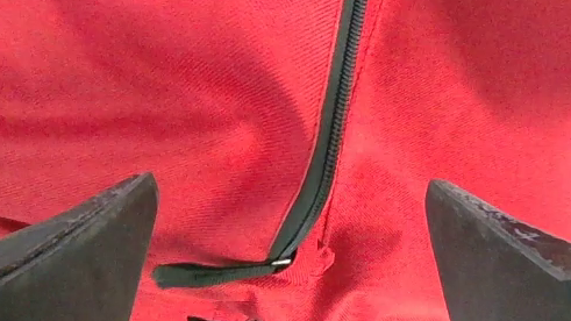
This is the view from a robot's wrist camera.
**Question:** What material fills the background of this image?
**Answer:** Red fabric

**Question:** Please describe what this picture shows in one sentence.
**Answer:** The picture shows a close view of red fabric with a dark zipper running down it, with two dark gripper fingers visible at the left and right edges.

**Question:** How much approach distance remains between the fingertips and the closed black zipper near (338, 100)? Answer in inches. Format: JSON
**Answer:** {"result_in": 1.0}

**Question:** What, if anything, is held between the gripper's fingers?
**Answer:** Nothing; the fingers are apart

